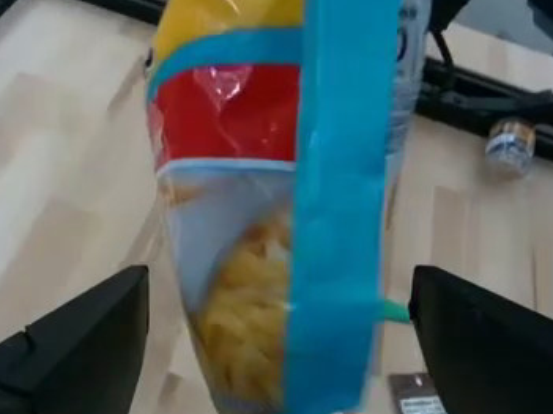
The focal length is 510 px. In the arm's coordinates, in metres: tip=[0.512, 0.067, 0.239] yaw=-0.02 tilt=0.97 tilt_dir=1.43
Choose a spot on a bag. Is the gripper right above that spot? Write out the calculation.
Bag: pixel (279, 178)
Where the gripper would land: (284, 285)
Offset right in the image ≈ -0.011 m
Offset up in the image ≈ -0.002 m
Image right, in the arm's axes = (cos(yaw), sin(yaw)) = (cos(-0.02), sin(-0.02)) = (1.000, -0.020)
Image up, in the arm's axes = (-sin(yaw), cos(yaw)) = (0.020, 1.000)
Move = offset right × image right + offset up × image up = -0.011 × (1.000, -0.020) + (-0.002) × (0.020, 1.000) = (-0.011, -0.002) m
New position = tip + move = (0.512, 0.067) + (-0.011, -0.002) = (0.501, 0.065) m
Distance to move = √((-0.011)² + (-0.002)²) = 0.011 m
Lined up (within 0.02 m)? 0.011 < 0.02, so yes
